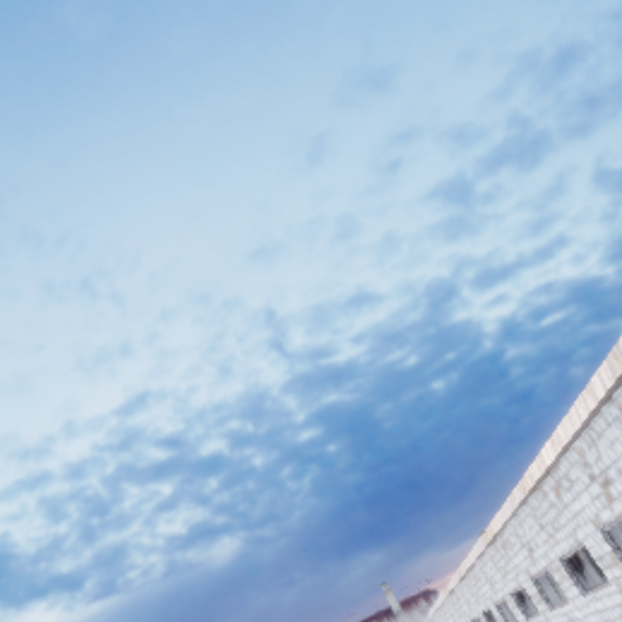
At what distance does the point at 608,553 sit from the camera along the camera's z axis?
18943mm

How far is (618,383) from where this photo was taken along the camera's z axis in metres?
13.8

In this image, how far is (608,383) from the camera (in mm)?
13834

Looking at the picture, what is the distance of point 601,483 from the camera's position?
1722cm

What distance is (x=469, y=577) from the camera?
37.6m

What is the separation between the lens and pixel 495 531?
2687cm
